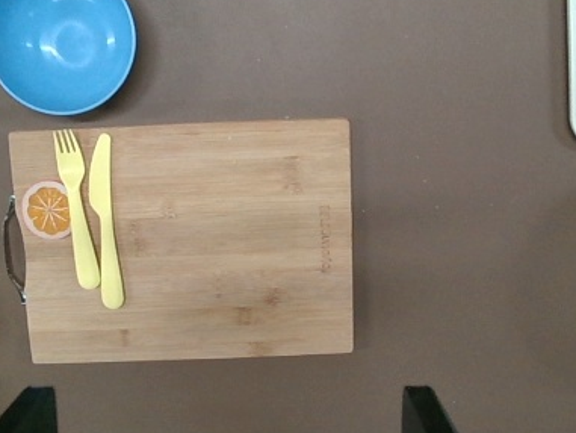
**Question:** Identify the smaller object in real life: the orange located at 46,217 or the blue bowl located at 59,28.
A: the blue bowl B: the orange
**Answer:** B

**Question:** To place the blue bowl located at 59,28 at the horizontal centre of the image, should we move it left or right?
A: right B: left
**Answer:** A

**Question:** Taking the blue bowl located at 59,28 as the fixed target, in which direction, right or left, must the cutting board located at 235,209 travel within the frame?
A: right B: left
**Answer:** B

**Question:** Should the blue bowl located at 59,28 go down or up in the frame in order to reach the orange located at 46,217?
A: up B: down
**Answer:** B

